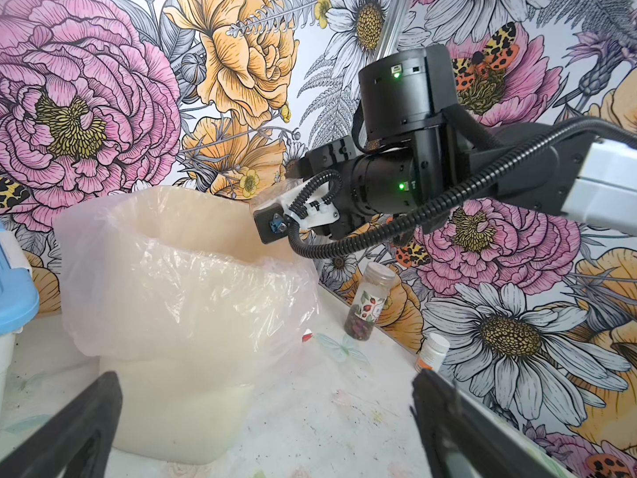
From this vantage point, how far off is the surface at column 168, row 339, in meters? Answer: ~0.245 m.
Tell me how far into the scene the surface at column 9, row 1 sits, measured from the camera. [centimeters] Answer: ~30.1 cm.
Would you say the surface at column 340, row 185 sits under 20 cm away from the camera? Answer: No.
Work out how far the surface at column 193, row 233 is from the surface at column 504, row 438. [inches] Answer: ~16.7 in.
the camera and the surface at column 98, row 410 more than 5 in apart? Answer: No.
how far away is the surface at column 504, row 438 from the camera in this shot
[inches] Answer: ~3.0 in.
